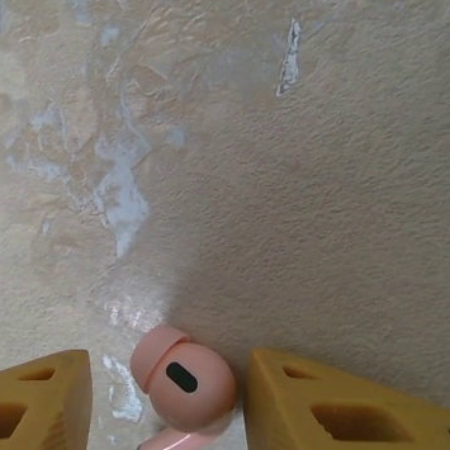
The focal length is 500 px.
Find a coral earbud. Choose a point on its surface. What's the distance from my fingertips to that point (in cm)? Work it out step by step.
Where the fingertips would meet: at (170, 370), depth ≈ 9.4 cm
Coral earbud: at (188, 383), depth ≈ 8.8 cm
Ahead = object depth − fingertip depth = 8.8 − 9.4 = -0.6 cm
Right of the fingertips ≈ 0.3 cm
Down from the fingertips ≈ 0.0 cm
Straight-line distance = √(ahead² + right² + down²) = √((-0.6)² + 0.3² + 0.0²) = 0.7 cm
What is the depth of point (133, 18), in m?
0.098
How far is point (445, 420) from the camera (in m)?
0.066
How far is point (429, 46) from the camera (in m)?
0.074
